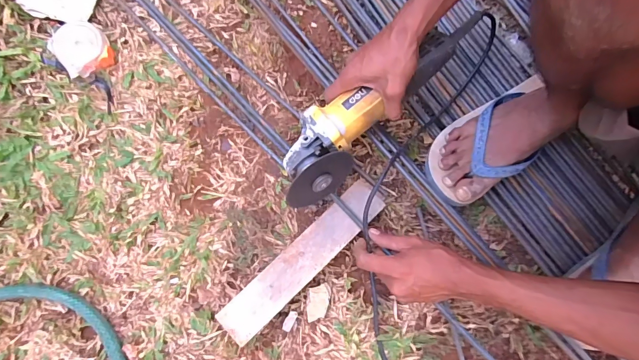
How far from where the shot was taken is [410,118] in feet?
1.942

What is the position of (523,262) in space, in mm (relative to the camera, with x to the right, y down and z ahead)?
(309, 125, 557)

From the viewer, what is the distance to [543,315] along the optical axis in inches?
15.59

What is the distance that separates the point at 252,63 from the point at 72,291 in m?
0.456

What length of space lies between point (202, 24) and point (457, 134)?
0.451m

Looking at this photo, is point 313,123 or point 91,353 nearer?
point 313,123

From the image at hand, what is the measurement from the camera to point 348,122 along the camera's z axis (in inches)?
18.30

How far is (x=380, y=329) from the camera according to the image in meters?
0.516

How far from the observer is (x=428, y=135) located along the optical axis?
584 millimetres

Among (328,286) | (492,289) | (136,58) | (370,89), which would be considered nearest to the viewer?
(492,289)

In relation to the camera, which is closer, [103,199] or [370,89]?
[370,89]

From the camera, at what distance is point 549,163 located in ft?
1.805

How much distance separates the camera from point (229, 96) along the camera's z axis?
0.595 m

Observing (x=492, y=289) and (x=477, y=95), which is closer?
(x=492, y=289)

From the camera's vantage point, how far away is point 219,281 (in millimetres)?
554

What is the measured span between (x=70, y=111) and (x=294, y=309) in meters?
0.460

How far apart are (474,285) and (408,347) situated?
0.487 ft

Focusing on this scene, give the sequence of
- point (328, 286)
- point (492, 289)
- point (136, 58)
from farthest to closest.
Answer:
point (136, 58) > point (328, 286) > point (492, 289)

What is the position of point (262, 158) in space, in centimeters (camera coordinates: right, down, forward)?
(-8.9, -3.4, 58.2)

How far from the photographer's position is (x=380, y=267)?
0.457 m

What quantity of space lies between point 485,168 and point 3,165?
0.716m

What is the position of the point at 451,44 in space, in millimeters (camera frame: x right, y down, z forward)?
(169, -174, 471)

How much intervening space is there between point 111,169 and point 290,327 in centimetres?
36.9
